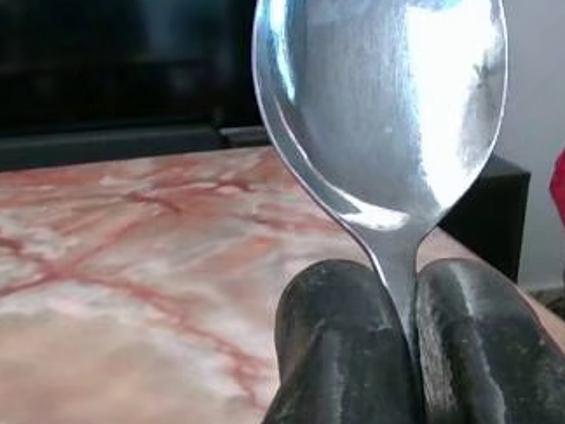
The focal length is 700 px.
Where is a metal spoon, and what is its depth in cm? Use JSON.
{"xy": [377, 37], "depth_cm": 11.0}
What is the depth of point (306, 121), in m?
0.11
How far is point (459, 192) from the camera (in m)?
0.11
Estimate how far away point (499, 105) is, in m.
0.11
